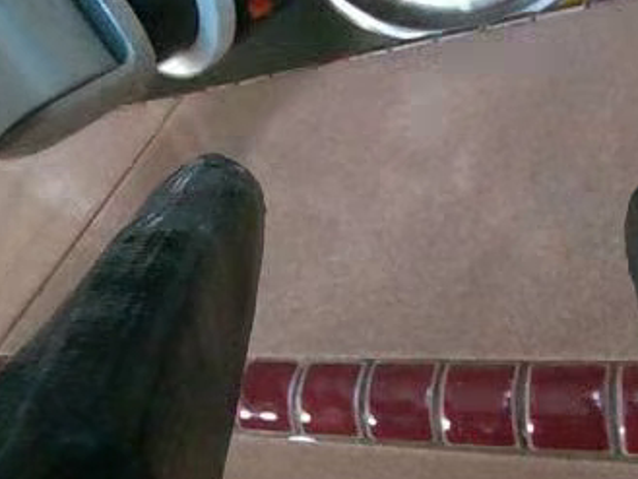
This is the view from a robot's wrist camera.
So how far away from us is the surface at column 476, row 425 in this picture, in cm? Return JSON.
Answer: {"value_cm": 16.9}
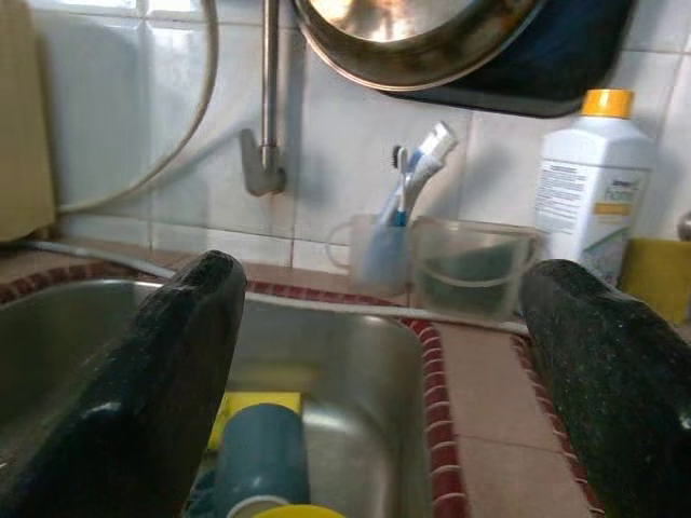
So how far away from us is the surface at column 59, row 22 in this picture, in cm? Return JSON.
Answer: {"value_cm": 50.7}
